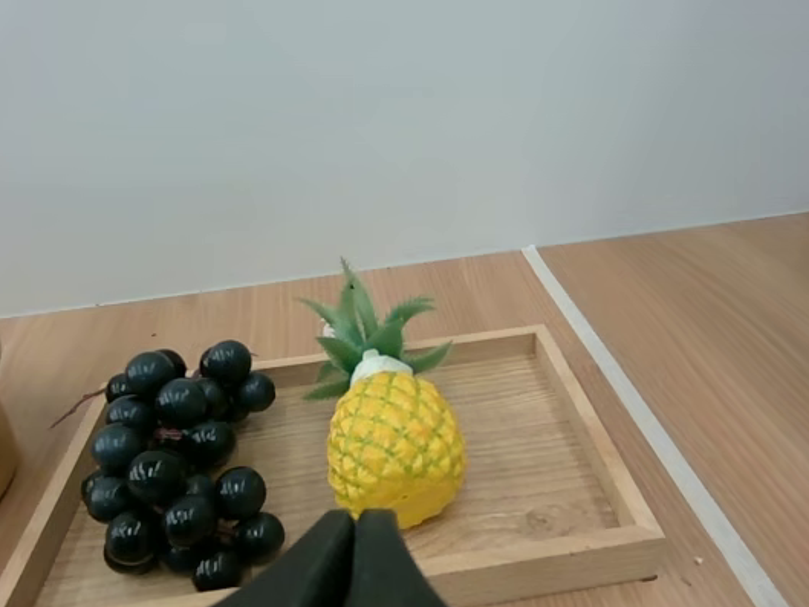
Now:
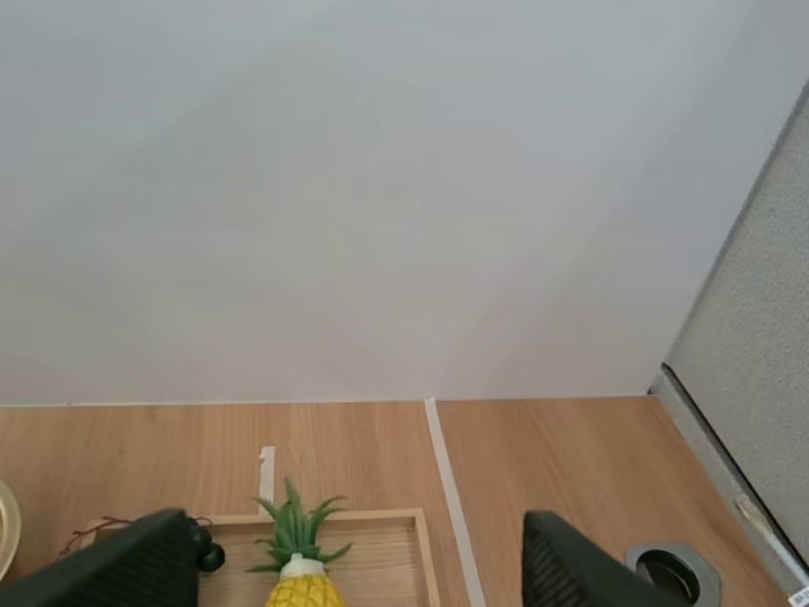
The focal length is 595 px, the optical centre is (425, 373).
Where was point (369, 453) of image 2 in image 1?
[460, 301]
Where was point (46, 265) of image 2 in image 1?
[34, 89]
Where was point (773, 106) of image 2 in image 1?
out of view
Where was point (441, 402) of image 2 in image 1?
[543, 248]
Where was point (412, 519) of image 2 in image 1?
[531, 337]
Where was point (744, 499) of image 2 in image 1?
out of view
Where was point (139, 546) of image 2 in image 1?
on the gripper
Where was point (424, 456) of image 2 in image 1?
[533, 296]
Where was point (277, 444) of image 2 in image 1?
hidden
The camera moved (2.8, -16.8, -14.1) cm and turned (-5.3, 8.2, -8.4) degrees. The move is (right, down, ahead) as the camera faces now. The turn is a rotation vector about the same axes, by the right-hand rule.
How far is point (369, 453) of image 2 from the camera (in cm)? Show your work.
Same point in image 1: (460, 301)
Lens distortion: small
Corrected for the turn = (460, 301) rotated by (5.3, -8.2, 8.4) degrees = (389, 244)
Disparity in y = 244 - 453 = -209 px
Pixels from centre = 244 - 373 = -129 px
Depth = (focal length * move down - pixels from centre * move ahead) / disparity = (595 * (-16.8) - (-129) * (-14.1)) / (-209) = (-9996 - 1818.9) / (-209) = -11814.9 / (-209) = 56.5 cm
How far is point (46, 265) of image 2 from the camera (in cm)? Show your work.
Same point in image 1: (34, 89)
Lens distortion: small
Corrected for the turn = (34, 89) rotated by (5.3, -8.2, 8.4) degrees = (-70, -92)
Disparity in y = -92 - 265 = -357 px
Pixels from centre = -92 - 373 = -465 px
Depth = (focal length * move down - pixels from centre * move ahead) / disparity = (595 * (-16.8) - (-465) * (-14.1)) / (-357) = (-9996 - 6556.5) / (-357) = -16552.5 / (-357) = 46.4 cm
